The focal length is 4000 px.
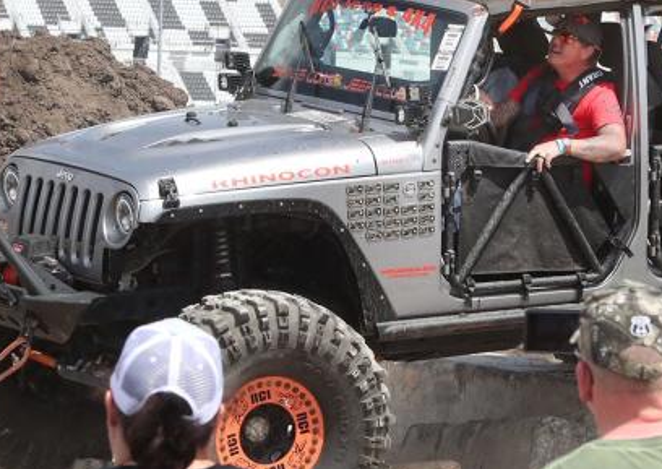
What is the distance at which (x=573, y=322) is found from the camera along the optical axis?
11120 millimetres

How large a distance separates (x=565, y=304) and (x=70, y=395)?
239 centimetres

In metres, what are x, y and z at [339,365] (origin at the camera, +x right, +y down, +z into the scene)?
(0.03, 0.51, 15.61)

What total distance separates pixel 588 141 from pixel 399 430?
13.7ft

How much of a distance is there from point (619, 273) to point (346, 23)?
1.66 m

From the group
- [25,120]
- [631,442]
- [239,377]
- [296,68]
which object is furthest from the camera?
[25,120]

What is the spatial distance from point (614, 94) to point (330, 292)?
1481mm

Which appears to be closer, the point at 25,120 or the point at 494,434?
the point at 494,434

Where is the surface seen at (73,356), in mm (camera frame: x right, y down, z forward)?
(-1033, 489, 16105)

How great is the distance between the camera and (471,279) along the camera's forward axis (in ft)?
55.5

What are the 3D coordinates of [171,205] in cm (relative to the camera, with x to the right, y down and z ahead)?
(-61, -11, 1525)

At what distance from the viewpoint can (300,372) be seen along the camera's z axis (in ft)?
50.9

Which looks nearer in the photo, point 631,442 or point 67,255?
point 631,442

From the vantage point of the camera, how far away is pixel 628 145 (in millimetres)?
17005

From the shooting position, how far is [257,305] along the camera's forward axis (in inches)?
603

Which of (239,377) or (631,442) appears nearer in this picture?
(631,442)

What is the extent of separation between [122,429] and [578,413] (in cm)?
1324

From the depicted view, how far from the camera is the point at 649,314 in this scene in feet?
22.8

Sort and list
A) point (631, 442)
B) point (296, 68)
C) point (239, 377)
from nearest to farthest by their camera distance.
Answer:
point (631, 442) < point (239, 377) < point (296, 68)

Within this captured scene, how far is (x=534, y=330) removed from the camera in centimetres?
1112

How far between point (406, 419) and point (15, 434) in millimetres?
3870

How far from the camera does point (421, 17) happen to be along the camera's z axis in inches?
673

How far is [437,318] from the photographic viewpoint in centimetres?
1670
